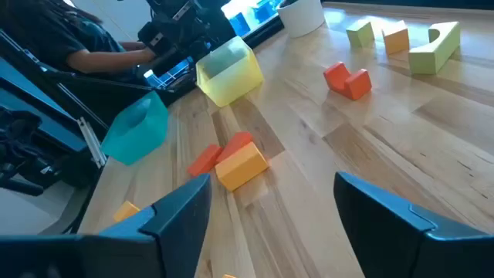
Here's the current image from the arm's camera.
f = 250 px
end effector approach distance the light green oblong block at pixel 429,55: 20 cm
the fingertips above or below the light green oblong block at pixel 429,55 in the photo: below
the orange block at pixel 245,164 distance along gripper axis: 19 cm
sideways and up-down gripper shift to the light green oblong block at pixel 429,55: right 19 cm, then up 5 cm
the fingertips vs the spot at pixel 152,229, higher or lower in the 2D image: higher
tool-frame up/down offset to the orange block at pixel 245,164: down 8 cm
